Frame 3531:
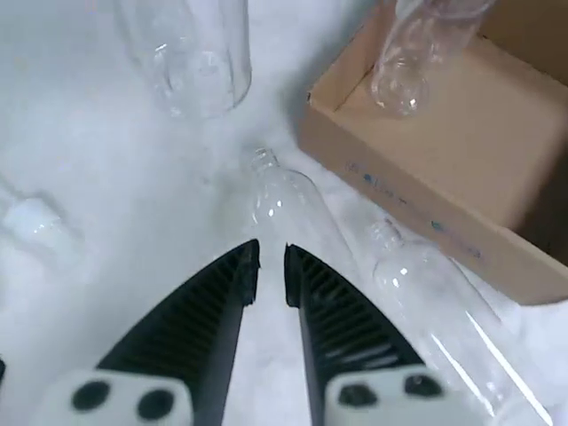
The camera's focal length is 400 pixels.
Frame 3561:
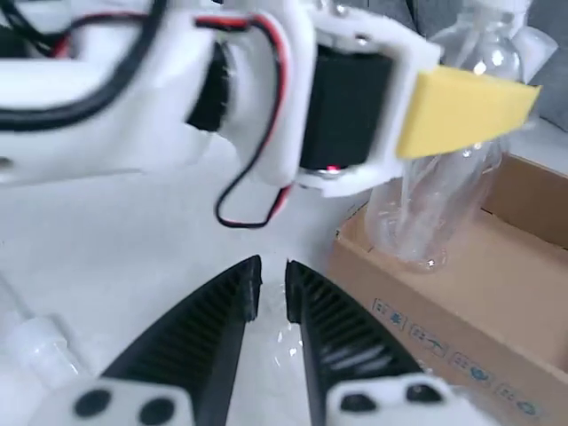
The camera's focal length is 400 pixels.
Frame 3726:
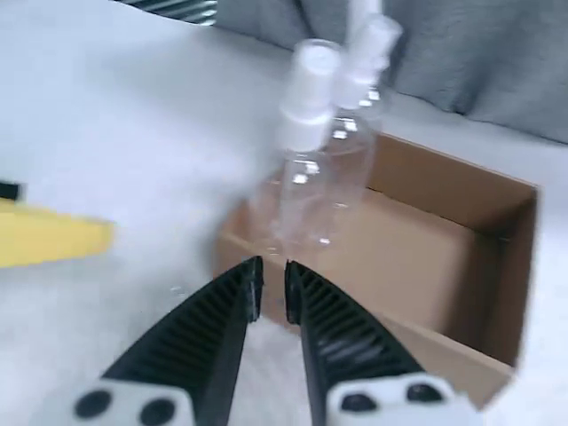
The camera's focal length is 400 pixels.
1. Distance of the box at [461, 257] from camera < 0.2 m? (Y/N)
N
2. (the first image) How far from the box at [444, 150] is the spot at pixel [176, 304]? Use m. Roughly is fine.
0.24
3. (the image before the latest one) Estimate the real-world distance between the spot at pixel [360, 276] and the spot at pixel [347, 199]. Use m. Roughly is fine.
0.11
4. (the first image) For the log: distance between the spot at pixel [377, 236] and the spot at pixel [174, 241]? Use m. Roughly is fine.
0.13
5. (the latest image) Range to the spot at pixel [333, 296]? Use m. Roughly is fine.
0.11
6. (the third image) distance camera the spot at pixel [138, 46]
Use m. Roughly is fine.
0.48
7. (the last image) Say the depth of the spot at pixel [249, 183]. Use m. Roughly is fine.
0.32
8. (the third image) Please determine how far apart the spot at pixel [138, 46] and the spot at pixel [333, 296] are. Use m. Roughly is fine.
0.47
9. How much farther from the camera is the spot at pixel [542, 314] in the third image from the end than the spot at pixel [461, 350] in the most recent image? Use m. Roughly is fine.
0.08
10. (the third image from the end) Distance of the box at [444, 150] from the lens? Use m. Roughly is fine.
0.29
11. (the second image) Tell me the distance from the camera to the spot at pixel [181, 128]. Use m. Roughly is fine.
0.10
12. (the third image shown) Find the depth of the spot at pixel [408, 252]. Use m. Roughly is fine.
0.28
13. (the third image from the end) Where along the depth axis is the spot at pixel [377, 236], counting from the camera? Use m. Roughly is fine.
0.27
